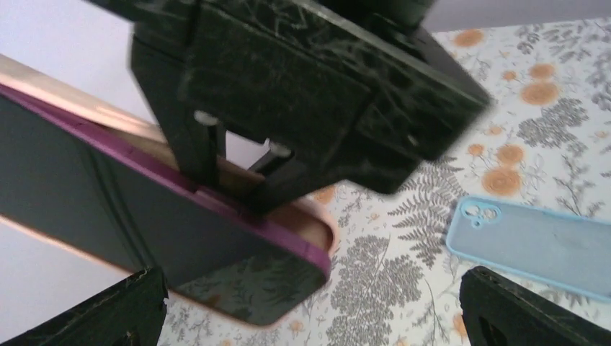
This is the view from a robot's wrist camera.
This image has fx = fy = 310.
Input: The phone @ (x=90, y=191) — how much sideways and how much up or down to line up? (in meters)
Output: Left 0.080 m, then up 0.018 m
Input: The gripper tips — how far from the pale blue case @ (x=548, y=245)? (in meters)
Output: 0.329 m
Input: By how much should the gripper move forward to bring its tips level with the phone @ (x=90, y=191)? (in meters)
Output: 0.025 m
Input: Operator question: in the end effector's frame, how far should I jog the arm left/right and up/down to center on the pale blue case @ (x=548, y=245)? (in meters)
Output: Right 0.241 m, then down 0.128 m
